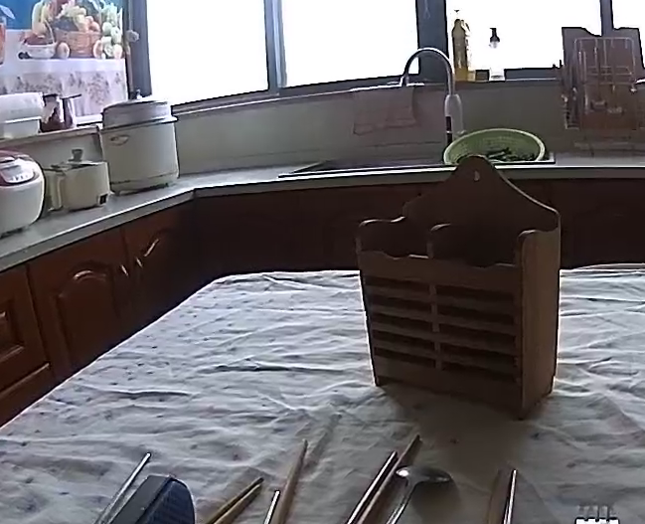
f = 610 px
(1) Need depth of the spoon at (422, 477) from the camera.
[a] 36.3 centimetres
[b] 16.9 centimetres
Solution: [a] 36.3 centimetres
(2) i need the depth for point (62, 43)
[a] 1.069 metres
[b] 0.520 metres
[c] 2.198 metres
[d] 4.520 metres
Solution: [c] 2.198 metres
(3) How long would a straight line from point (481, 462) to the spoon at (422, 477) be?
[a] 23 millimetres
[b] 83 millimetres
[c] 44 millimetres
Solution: [c] 44 millimetres
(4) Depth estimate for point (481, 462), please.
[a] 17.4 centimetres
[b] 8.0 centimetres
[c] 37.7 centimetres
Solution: [c] 37.7 centimetres
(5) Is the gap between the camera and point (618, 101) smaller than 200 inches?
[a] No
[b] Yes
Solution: [b] Yes
